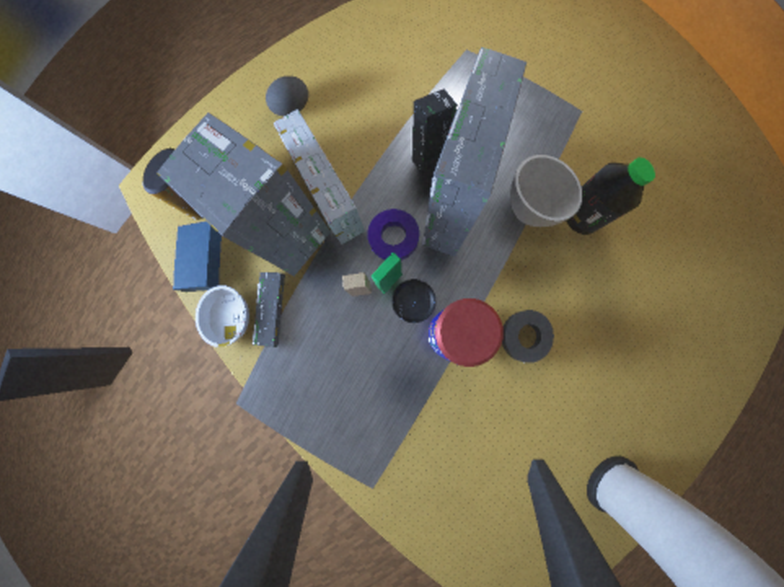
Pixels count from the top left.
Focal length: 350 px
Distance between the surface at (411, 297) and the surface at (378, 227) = 99 millimeters
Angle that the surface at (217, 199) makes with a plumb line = 90 deg
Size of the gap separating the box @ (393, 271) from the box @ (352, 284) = 9 millimeters
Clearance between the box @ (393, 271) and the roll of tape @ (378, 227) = 10 millimeters
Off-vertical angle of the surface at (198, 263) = 90 deg
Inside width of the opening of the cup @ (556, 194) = 83 millimeters
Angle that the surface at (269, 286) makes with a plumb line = 89 deg
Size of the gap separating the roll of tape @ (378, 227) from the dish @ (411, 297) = 29 millimeters
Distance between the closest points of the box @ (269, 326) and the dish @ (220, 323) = 10 millimeters
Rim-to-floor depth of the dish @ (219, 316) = 22 millimeters
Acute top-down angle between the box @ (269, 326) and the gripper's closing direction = 85 deg
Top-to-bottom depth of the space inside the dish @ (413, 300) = 7 millimeters
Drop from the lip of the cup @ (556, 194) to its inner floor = 65 millimeters
